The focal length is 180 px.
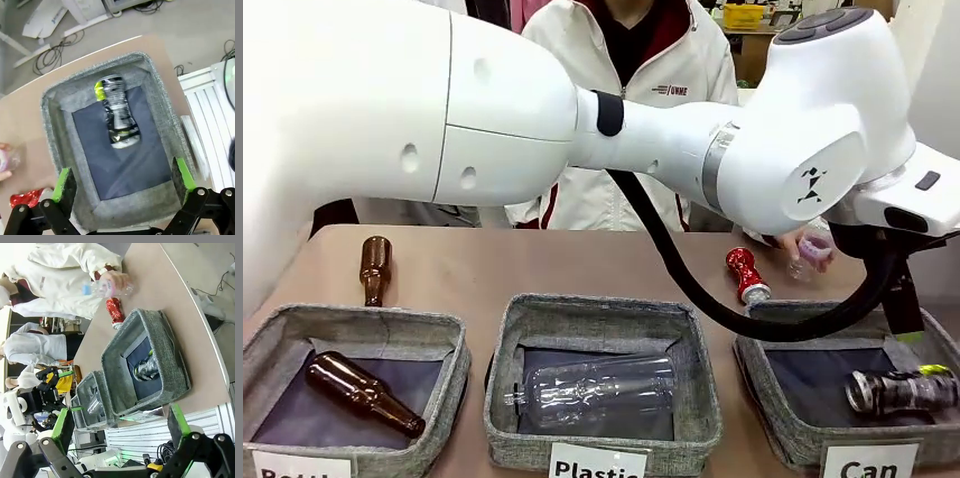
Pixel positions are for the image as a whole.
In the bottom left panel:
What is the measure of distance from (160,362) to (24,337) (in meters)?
1.44

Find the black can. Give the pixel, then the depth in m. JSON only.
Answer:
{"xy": [145, 369], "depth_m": 0.442}

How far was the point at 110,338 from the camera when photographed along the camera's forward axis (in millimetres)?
759

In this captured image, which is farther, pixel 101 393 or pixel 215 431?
pixel 101 393

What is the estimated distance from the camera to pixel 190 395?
378 millimetres

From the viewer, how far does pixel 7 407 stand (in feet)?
1.31

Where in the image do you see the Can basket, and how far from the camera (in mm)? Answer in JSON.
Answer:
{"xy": [170, 365], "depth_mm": 364}

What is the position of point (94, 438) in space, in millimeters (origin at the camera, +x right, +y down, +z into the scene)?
(-361, 1249, 2613)

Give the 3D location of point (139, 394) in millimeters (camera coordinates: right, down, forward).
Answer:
(71, 110, 563)

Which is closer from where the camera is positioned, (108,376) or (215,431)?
(215,431)

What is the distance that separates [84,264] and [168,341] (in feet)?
1.57

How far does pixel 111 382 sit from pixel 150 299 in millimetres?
304

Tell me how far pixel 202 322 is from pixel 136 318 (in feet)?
0.57

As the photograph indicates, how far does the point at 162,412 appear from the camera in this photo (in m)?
0.46

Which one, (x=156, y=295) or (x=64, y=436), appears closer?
(x=64, y=436)

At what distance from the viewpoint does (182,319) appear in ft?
1.28

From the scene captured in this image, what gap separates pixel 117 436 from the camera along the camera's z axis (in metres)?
1.06

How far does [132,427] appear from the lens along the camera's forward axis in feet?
2.92

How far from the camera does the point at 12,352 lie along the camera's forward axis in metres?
1.36
